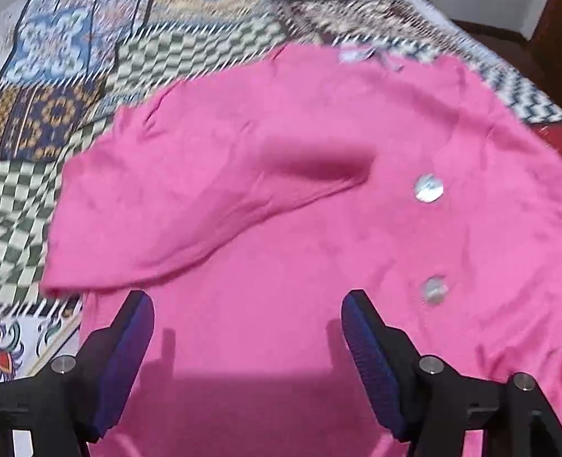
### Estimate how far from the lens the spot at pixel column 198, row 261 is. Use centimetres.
Its depth is about 16.7 centimetres.

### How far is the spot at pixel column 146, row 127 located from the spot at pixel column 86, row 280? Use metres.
I'd say 0.123 metres.

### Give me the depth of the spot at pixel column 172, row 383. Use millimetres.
134 millimetres from the camera.

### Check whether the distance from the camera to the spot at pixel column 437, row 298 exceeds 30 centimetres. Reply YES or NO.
NO

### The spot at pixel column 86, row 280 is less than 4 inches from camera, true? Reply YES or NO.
NO

